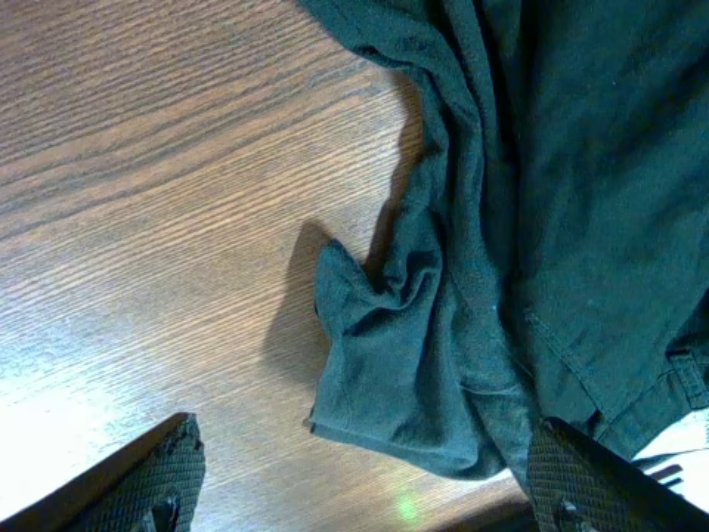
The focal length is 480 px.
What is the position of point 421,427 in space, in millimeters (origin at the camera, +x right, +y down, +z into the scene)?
(40, 96, 285)

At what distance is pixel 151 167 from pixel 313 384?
143 mm

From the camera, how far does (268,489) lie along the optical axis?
0.303 m

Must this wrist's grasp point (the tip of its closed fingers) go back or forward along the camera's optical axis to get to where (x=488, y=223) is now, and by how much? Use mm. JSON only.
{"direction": "forward", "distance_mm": 124}

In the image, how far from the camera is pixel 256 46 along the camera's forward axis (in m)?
0.196

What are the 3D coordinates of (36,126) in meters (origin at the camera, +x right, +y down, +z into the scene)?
(-0.129, -0.057, 0.196)

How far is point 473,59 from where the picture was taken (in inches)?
7.58

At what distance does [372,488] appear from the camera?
12.53 inches

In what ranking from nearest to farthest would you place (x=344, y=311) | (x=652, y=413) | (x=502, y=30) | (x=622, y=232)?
(x=502, y=30) < (x=622, y=232) < (x=344, y=311) < (x=652, y=413)

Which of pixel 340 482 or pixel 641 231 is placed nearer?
pixel 641 231

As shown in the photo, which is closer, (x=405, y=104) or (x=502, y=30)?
(x=502, y=30)

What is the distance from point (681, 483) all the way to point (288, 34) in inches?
15.47

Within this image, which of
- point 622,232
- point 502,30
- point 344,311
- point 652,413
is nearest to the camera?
point 502,30

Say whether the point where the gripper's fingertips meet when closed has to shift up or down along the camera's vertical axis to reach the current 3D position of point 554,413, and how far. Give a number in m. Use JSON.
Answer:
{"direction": "down", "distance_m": 0.045}

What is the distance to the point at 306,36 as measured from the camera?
197 millimetres

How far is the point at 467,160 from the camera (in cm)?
20.8

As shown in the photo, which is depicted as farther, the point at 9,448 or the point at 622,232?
the point at 9,448

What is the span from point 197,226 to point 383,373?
0.412 ft

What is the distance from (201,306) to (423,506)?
0.215m

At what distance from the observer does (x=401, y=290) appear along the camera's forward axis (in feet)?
0.779

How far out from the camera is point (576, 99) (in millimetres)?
192

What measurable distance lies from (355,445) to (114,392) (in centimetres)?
13.9

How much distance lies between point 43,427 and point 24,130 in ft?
0.513

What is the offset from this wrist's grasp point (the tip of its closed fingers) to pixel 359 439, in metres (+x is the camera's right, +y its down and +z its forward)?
(0.001, 0.070, 0.193)

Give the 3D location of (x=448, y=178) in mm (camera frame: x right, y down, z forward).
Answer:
(43, -41, 220)

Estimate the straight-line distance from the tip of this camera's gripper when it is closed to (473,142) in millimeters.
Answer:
148

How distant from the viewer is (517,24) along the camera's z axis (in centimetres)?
18.6
